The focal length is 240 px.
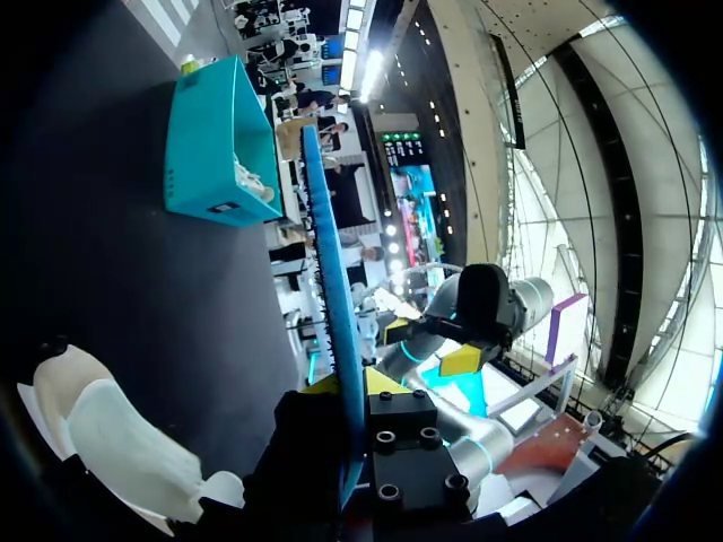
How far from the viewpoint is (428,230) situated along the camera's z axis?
263.24 inches

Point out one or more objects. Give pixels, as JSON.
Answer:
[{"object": "insole", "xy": [337, 294]}]

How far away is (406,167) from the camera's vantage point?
6.481 meters

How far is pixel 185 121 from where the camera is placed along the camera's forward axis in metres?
0.263

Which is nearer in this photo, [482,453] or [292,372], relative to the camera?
[482,453]

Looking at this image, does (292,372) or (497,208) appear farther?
(497,208)

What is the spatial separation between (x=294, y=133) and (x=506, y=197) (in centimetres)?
554.6

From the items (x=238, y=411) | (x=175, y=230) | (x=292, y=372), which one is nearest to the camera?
(x=175, y=230)

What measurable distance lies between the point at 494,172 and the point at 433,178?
1.988 metres

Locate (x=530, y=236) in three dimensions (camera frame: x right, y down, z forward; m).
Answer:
(4.244, -1.000, 4.762)

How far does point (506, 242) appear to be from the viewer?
213.66 inches

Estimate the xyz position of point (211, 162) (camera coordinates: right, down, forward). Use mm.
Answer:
(-223, -174, 281)

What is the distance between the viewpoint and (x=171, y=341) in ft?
0.847

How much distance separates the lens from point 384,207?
6.630m

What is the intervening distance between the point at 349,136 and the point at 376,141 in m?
0.848

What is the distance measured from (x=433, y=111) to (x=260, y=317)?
23.865 feet

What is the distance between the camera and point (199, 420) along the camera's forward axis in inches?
10.15

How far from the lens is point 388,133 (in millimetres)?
6304
